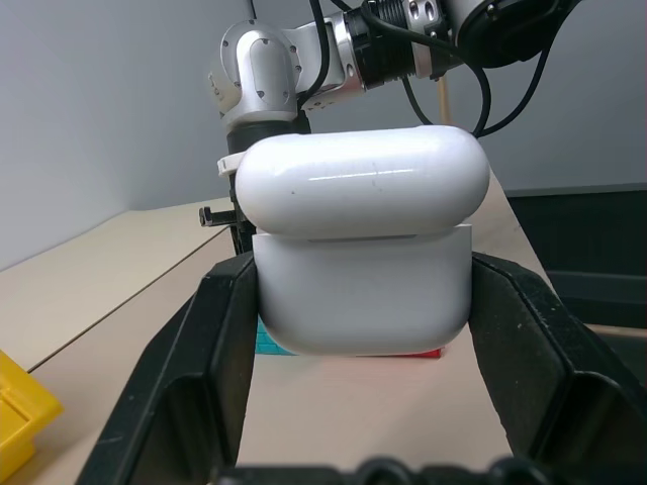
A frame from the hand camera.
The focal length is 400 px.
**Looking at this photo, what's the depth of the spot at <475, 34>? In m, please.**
0.255

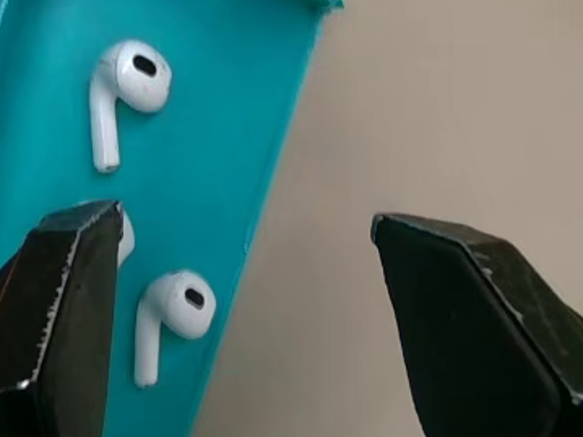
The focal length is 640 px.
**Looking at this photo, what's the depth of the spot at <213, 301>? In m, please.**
0.155

